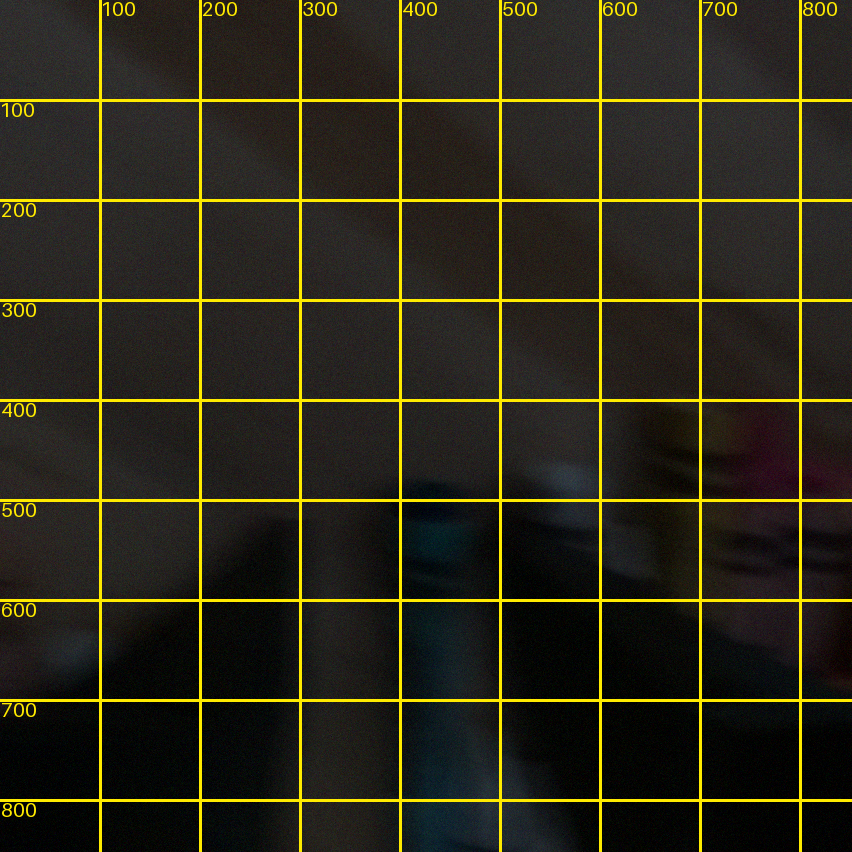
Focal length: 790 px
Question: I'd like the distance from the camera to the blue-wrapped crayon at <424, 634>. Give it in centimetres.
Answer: 11.0 cm.

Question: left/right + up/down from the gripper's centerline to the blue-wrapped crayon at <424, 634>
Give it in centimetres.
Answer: Right 0.2 cm, down 1.2 cm.

